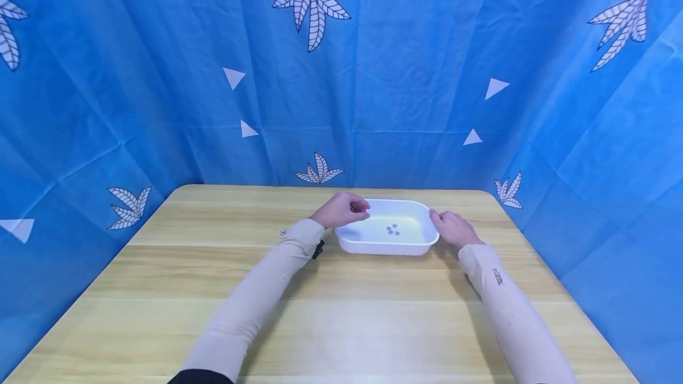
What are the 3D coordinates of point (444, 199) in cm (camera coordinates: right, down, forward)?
(30.6, 2.7, 78.0)

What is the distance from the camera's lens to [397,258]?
0.598 meters

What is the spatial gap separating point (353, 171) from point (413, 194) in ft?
0.681

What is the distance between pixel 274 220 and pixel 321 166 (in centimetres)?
22.7

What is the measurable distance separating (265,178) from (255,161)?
0.069 metres

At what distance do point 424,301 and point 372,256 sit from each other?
14.9cm

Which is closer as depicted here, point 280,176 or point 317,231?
point 317,231

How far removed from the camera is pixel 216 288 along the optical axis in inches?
19.85

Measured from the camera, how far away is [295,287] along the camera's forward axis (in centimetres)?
53.2

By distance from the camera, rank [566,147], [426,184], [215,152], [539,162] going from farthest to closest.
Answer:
[426,184]
[215,152]
[539,162]
[566,147]

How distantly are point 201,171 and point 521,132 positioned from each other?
91.7cm

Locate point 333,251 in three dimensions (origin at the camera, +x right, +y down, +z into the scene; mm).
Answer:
(-30, 158, 600)

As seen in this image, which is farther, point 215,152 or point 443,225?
point 215,152

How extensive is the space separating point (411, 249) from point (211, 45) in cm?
67.2

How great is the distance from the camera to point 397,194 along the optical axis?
0.786m

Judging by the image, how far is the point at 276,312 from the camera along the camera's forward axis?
48.0cm

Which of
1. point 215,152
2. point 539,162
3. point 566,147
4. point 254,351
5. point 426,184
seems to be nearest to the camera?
point 254,351

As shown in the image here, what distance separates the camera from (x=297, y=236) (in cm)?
45.4

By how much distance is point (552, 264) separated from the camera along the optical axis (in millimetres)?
585

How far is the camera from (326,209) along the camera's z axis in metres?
0.523

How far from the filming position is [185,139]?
0.705m

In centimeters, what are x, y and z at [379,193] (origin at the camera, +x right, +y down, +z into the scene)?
(10.5, 0.3, 79.0)

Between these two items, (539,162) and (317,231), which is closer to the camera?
(317,231)
